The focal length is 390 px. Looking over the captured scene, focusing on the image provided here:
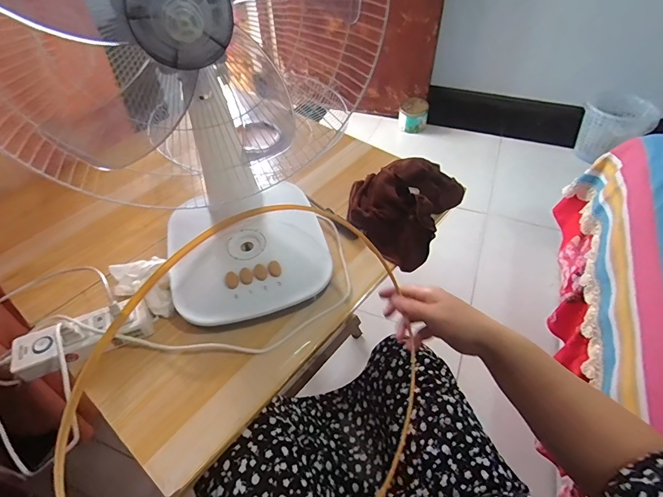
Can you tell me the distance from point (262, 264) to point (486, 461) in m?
0.41

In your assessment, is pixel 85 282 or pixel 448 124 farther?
pixel 448 124

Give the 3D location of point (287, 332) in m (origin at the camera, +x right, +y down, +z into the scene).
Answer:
(-0.063, 0.120, 0.554)

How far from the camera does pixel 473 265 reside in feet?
4.43

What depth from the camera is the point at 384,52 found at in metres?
1.80

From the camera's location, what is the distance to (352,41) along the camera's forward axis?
1.515ft

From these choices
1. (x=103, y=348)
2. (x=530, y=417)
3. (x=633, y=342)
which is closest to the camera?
(x=530, y=417)

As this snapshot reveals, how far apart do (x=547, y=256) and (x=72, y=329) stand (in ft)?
4.39

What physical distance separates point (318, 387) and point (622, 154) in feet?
3.42

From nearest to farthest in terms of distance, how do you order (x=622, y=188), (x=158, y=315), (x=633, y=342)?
(x=158, y=315)
(x=633, y=342)
(x=622, y=188)

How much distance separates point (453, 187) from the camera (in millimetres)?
762

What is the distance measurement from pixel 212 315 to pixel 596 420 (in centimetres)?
46.4

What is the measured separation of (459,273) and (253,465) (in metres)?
1.06

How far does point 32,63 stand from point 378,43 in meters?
0.68

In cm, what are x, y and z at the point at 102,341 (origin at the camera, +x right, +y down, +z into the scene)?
(-30.3, 12.3, 51.3)

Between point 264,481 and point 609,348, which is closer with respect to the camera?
point 264,481

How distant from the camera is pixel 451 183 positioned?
0.77 m

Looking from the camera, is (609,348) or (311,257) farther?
(609,348)

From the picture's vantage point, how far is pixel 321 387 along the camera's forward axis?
3.593ft

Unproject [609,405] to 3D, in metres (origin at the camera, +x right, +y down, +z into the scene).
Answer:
(0.286, 0.162, 0.399)

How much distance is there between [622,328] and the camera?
75.8cm

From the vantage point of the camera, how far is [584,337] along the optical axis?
85.7 centimetres

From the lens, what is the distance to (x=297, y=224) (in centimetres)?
62.4
